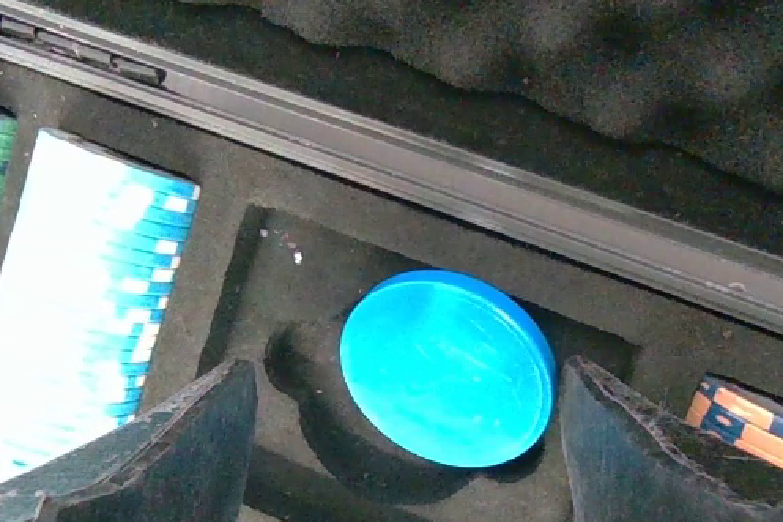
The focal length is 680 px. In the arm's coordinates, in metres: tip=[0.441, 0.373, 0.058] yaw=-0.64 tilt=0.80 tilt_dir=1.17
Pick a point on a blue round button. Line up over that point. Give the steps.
Blue round button: at (449, 368)
Spot straight below the gripper: (406, 370)
Error right in the picture ≈ 0.010 m
Error up in the picture ≈ 0.001 m
Picture right, in the arm's axes = (cos(yaw), sin(yaw)) = (cos(-0.64), sin(-0.64)) = (0.802, -0.597)
Picture up, in the arm's axes = (-sin(yaw), cos(yaw)) = (0.597, 0.802)
Move = error right × picture right + error up × picture up = 0.010 × (0.802, -0.597) + 0.001 × (0.597, 0.802) = (0.009, -0.005) m
New position = tip + move = (0.441, 0.373) + (0.009, -0.005) = (0.450, 0.368) m
Distance to move = √(0.009² + (-0.005)²) = 0.010 m
Already lined up (within 0.02 m)? 0.010 < 0.02, so yes
